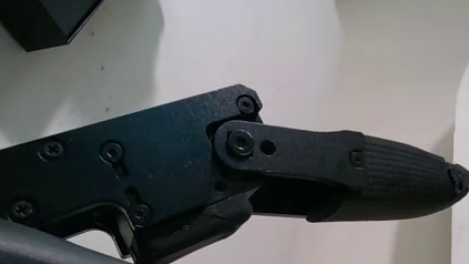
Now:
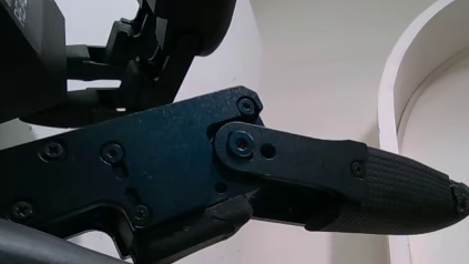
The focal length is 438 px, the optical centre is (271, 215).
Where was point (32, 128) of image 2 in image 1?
[106, 68]
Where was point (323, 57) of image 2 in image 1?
[405, 56]
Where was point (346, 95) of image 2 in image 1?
[425, 95]
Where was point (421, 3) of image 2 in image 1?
out of view
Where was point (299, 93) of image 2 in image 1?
[377, 91]
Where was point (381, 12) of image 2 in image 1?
out of view
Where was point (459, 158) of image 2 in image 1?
out of view
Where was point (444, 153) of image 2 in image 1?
out of view
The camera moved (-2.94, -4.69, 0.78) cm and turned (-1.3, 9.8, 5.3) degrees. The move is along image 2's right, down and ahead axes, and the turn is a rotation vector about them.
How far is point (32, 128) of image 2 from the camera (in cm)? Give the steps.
In image 1: (106, 68)
Lens distortion: small
Without the rotation = (106, 68) rotated by (1.3, -9.8, -5.3) degrees = (-3, 64)
Shift in y = 64 - 128 = -64 px
Pixels from centre = 64 - 215 = -151 px
Depth = (focal length * move down - pixels from centre * move ahead) / shift = (438 * (-4.69) - (-151) * 0.78) / (-64) = (-2054.22 - (-117.78)) / (-64) = -1936.44 / (-64) = 30.3 cm
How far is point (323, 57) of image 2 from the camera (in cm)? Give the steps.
In image 1: (405, 56)
Lens distortion: small
Without the rotation = (405, 56) rotated by (1.3, -9.8, -5.3) degrees = (312, 42)
Shift in y = 42 - 57 = -15 px
Pixels from centre = 42 - 215 = -173 px
Depth = (focal length * move down - pixels from centre * move ahead) / shift = (438 * (-4.69) - (-173) * 0.78) / (-15) = (-2054.22 - (-134.94)) / (-15) = -1919.28 / (-15) = 128.0 cm
